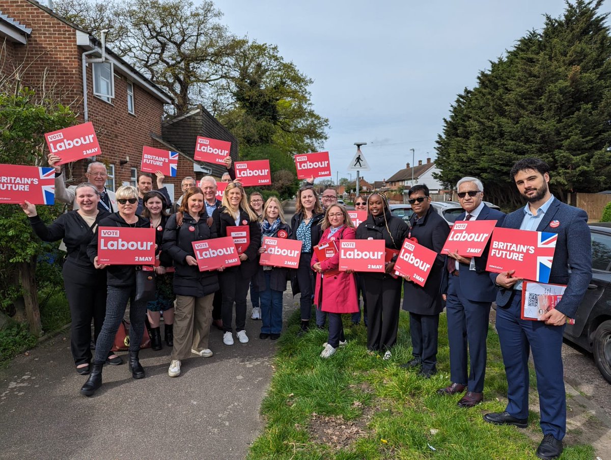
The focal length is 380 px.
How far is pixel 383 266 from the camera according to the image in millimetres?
4266

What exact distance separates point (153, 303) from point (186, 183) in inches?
72.1

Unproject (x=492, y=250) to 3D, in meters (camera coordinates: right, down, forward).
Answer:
(1.53, 0.17, 3.14)

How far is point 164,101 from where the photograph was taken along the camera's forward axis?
17.8m

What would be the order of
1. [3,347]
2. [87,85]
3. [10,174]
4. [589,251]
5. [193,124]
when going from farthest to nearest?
[193,124]
[87,85]
[3,347]
[10,174]
[589,251]

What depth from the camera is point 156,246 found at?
4.36 metres

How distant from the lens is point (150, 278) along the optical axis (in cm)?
411

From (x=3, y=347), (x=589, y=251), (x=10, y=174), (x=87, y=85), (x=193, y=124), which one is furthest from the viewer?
(x=193, y=124)

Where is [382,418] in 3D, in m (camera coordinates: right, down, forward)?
(0.68, 1.67, 3.38)

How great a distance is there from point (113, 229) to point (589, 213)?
93.9ft

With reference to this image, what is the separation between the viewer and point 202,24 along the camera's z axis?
32.2 meters

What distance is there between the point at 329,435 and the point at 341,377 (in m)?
0.92

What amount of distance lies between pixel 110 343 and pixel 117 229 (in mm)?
1231

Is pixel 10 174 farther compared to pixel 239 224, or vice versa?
pixel 239 224

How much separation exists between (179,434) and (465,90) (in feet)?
125

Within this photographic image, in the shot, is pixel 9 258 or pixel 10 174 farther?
pixel 9 258

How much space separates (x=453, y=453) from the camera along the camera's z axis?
287 centimetres

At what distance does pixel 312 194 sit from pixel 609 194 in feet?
89.4

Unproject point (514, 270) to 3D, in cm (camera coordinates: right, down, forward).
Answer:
(161, 31, 296)

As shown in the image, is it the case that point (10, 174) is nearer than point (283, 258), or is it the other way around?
point (10, 174)

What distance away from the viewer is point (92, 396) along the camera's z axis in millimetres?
3799

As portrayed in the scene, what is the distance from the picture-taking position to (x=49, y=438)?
3.12m

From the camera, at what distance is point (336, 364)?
4.39 meters
